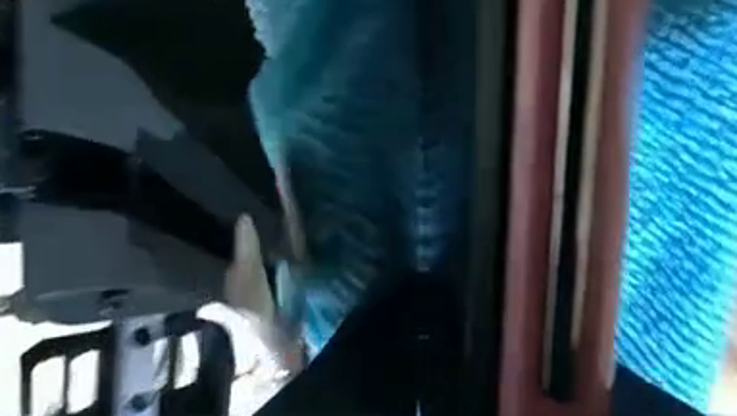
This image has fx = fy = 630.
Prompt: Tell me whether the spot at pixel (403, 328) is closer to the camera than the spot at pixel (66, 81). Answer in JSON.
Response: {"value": true}

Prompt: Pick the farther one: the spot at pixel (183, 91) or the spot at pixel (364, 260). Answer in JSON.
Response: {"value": "spot at pixel (183, 91)"}

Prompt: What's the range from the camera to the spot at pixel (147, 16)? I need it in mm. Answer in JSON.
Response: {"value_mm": 133}

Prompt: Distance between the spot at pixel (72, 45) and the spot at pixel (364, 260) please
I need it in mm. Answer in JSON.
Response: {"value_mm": 81}

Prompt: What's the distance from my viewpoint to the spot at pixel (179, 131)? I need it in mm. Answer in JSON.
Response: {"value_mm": 120}

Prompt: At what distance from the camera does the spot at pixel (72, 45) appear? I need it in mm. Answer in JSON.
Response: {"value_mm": 130}

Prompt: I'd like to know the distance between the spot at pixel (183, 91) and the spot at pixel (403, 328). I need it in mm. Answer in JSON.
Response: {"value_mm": 72}

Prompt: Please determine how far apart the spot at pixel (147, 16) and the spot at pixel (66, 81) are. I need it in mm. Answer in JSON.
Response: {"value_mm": 22}

